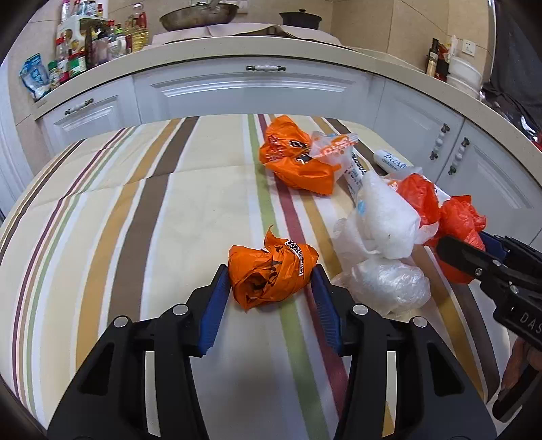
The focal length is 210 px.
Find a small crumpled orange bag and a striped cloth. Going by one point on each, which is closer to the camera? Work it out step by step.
Small crumpled orange bag: pixel (271, 273), depth ≈ 10.2 cm
Striped cloth: pixel (135, 209), depth ≈ 17.7 cm
Comparison: 10.2 < 17.7
Closer to the camera: small crumpled orange bag
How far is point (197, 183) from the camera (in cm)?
21.0
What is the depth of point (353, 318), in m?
0.071
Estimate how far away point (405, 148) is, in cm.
56.1
